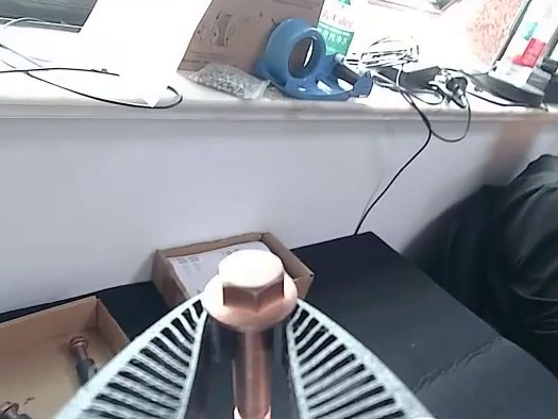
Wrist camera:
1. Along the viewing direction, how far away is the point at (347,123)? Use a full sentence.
Along the camera's viewing axis, the point at (347,123) is 70.5 centimetres out.
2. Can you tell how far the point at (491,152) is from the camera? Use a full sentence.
The point at (491,152) lies at roughly 98.4 centimetres from the camera.
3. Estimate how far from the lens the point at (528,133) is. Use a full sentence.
Measured from the camera, the point at (528,133) is 103.2 centimetres away.
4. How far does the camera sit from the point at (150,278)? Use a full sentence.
The point at (150,278) lies at roughly 64.4 centimetres from the camera.
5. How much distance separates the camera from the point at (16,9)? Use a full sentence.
The picture puts the point at (16,9) at a depth of 60.0 centimetres.
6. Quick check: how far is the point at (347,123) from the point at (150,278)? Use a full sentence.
Measured in 3D, the distance from the point at (347,123) to the point at (150,278) is 35.2 centimetres.
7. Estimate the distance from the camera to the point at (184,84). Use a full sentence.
The point at (184,84) has a depth from the camera of 55.9 centimetres.
